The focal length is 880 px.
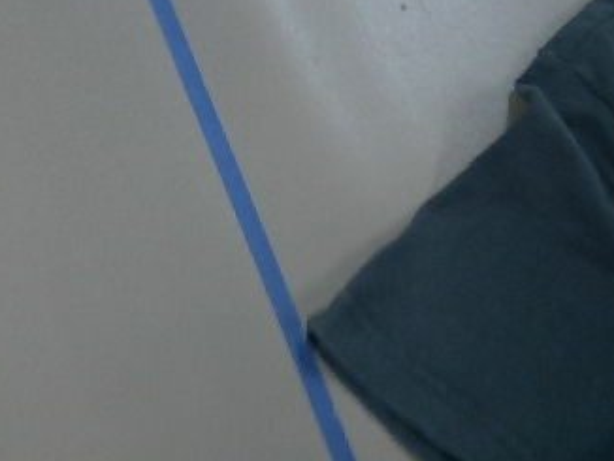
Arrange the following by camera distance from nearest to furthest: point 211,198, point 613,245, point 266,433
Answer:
point 266,433 → point 211,198 → point 613,245

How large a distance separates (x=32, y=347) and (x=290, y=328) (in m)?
0.081

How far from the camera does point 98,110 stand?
1.017 feet

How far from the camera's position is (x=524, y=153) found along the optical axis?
1.100ft

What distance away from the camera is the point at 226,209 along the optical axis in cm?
30.3

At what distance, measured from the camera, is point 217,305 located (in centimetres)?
29.3

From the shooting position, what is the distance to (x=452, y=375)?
0.984ft

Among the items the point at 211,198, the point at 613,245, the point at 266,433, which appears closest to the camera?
the point at 266,433

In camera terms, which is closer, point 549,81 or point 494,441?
point 494,441

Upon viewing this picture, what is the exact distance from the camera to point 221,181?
30.7 cm

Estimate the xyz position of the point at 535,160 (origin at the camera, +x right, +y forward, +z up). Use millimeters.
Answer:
(88, 335, 27)

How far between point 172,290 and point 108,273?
0.069 ft

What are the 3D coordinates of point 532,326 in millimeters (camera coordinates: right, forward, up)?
(82, 313, -35)

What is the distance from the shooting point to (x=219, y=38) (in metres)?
0.324

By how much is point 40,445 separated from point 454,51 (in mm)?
205

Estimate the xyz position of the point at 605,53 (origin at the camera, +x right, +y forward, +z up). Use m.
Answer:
(0.125, 0.361, 0.074)

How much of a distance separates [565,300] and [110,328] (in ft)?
0.534

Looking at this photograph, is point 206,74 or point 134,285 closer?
point 134,285

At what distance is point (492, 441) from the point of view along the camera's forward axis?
0.291 metres

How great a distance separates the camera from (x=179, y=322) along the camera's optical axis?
0.290m

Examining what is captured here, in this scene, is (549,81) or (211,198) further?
(549,81)

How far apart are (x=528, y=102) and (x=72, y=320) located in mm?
189

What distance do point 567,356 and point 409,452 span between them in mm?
72
